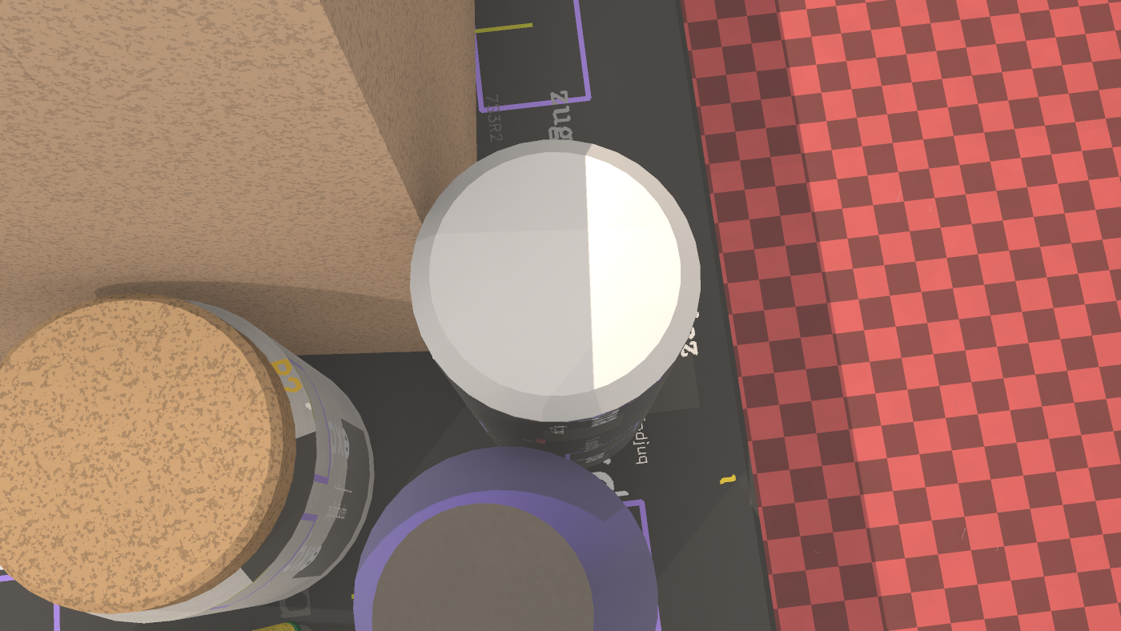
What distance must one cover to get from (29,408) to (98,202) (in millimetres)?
65

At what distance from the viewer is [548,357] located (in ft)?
0.629

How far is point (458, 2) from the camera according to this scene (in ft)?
0.962

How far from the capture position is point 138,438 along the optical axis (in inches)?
8.85

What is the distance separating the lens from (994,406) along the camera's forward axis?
1161mm

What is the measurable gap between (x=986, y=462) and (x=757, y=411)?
0.245m

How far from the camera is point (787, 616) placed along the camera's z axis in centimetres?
111.8

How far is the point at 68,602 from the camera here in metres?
0.219

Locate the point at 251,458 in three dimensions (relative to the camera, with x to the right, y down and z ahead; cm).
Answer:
(-6.3, 2.9, 22.4)

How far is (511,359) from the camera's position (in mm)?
192

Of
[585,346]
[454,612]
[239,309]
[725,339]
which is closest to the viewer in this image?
[454,612]

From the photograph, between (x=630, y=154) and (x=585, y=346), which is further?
(x=630, y=154)

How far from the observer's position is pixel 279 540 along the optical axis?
9.38 inches

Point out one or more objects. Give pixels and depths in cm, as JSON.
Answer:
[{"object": "can", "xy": [556, 295], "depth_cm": 19.4}]

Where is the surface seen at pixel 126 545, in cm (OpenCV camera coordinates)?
(-8.7, 4.6, 22.0)

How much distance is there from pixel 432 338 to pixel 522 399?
0.064 feet

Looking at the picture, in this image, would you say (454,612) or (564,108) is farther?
(564,108)

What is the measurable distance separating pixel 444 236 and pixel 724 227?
1.033 m
